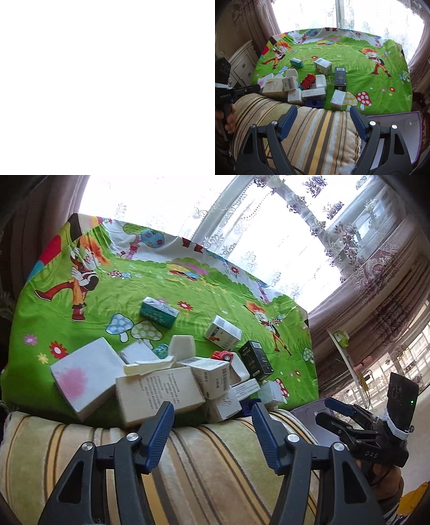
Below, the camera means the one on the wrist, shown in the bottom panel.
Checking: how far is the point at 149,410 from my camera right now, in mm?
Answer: 154
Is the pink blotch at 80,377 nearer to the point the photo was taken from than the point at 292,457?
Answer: no
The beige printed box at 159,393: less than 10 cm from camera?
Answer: no
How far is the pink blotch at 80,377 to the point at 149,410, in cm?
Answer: 8.7
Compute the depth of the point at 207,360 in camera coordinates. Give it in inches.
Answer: 9.3
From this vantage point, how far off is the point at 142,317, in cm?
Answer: 28.0
